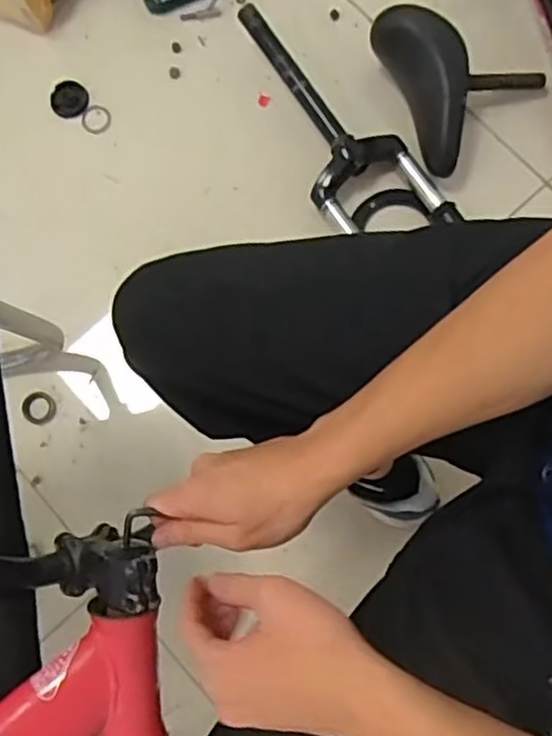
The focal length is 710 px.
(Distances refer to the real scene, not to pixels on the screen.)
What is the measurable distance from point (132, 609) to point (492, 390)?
0.262 meters

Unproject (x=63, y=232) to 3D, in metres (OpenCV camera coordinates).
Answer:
(-0.304, -0.193, 1.015)

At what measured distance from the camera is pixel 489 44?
1152 millimetres

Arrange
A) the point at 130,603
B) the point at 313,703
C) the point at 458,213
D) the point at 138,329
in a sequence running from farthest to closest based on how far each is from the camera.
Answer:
the point at 458,213 → the point at 138,329 → the point at 130,603 → the point at 313,703

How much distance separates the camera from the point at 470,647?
18.57 inches

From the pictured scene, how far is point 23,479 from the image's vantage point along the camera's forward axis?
94.1cm

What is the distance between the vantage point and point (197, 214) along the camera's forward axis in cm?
104.2

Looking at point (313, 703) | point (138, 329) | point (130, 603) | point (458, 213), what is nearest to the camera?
point (313, 703)

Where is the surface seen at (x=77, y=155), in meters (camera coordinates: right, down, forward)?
(-0.286, -0.304, 1.024)

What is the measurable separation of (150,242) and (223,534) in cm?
66.9

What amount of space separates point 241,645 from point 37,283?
2.454 ft

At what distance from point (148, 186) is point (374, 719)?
850mm

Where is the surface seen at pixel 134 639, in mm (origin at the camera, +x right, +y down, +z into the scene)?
(-96, 183, 472)

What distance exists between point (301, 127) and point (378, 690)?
84.0cm

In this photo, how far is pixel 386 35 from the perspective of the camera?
0.966 m

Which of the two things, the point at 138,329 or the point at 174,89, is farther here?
the point at 174,89

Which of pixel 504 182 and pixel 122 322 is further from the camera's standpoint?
pixel 504 182

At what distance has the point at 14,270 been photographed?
3.253 feet

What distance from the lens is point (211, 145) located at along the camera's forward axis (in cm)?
104.6

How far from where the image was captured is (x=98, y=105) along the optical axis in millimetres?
1037

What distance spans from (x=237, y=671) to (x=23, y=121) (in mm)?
901

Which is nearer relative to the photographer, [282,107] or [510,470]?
[510,470]

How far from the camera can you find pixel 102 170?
1.029 metres
